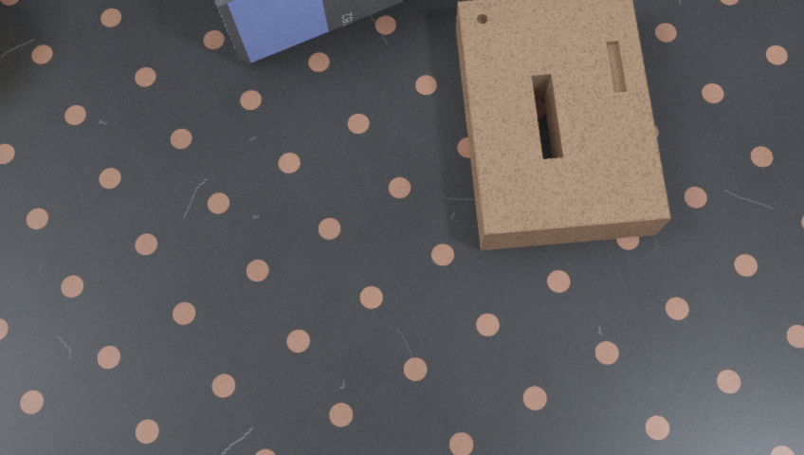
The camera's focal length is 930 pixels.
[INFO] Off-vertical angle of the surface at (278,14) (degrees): 0
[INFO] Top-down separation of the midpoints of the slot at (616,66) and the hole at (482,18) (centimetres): 5.4
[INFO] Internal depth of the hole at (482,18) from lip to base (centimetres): 0.4
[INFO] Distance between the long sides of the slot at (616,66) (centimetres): 0.5
